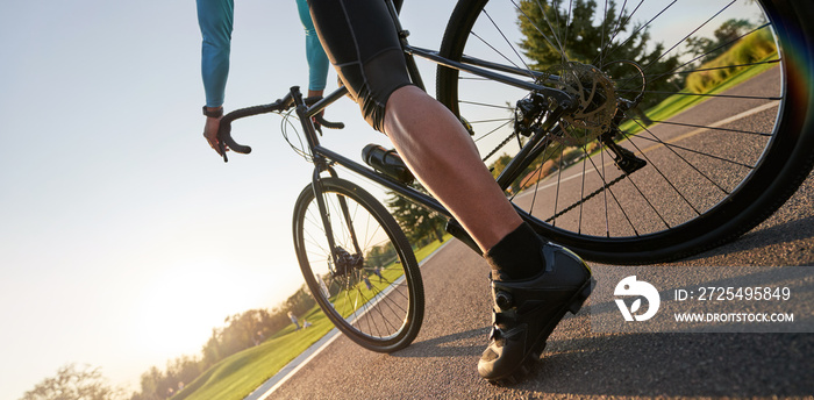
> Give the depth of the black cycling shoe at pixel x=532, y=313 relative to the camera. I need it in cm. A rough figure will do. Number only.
77
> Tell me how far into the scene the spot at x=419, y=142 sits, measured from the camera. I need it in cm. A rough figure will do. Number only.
76
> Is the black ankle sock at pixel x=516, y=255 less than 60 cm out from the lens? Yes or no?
no
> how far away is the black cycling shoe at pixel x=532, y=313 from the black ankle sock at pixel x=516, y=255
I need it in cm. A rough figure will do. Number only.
10
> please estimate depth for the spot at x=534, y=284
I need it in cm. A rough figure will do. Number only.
76
